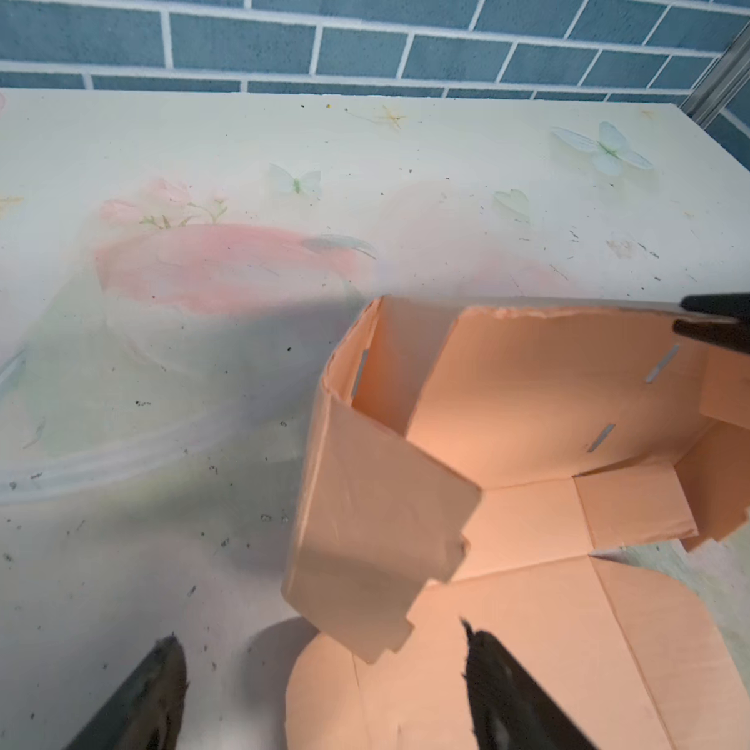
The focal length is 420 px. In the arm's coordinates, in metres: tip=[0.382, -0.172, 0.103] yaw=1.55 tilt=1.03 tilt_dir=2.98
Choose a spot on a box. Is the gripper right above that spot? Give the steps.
Box: pixel (524, 435)
Where the gripper would land: (268, 669)
Error right in the image: about 0.103 m
Error up in the image: about 0.082 m
Image right, in the arm's axes = (cos(yaw), sin(yaw)) = (cos(1.55), sin(1.55)) = (0.021, 1.000)
Image up, in the arm's axes = (-sin(yaw), cos(yaw)) = (-1.000, 0.021)
Move = error right * image right + error up * image up = 0.103 * (0.021, 1.000) + 0.082 * (-1.000, 0.021) = (-0.080, 0.105) m
New position = tip + move = (0.382, -0.172) + (-0.080, 0.105) = (0.302, -0.067) m
Length of the move = sqrt((-0.080)^2 + 0.105^2) = 0.132 m
Lined up (within 0.02 m)? 0.132 >= 0.02, so no
